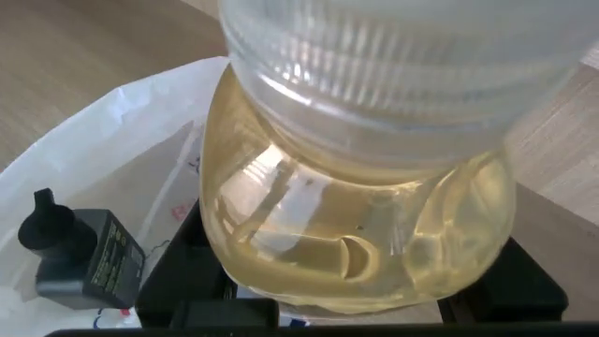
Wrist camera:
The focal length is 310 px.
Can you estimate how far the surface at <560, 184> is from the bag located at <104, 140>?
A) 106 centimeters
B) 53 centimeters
B) 53 centimeters
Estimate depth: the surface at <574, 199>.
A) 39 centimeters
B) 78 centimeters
A) 39 centimeters
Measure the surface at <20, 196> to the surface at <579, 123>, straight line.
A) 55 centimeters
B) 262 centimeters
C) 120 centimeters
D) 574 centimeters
A) 55 centimeters
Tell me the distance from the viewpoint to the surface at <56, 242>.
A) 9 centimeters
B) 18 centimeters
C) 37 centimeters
B) 18 centimeters
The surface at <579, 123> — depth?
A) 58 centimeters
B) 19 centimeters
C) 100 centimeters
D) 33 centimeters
D) 33 centimeters
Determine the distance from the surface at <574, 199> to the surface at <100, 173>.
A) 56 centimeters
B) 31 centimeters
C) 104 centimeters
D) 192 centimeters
A) 56 centimeters
